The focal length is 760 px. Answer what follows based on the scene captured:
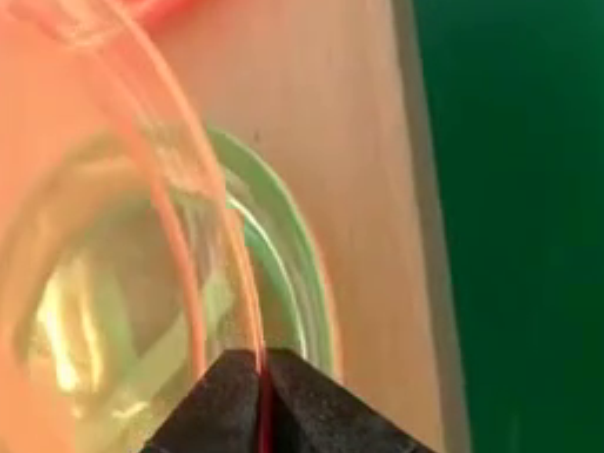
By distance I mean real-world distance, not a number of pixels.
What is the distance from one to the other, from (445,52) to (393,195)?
0.653 ft

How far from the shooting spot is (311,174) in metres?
0.19

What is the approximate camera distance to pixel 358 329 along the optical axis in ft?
0.55

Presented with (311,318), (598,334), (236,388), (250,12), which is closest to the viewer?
(236,388)

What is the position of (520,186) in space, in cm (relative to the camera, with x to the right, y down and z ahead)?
(8.5, -1.5, 31.7)

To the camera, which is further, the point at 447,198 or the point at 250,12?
the point at 447,198

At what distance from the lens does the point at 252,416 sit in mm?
82

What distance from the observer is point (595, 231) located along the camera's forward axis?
0.966 feet

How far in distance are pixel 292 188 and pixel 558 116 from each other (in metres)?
0.17

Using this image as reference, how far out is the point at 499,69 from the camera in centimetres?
33.6

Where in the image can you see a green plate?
(165, 362)

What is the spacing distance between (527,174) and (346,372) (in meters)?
0.17

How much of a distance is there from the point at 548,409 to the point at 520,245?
6.4 centimetres

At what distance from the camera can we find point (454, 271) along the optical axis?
32.3 centimetres

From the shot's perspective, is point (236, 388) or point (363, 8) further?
point (363, 8)

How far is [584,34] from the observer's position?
1.043 feet

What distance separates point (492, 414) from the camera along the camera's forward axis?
29.8 centimetres

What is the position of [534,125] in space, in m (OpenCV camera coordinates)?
(0.090, -0.040, 0.320)
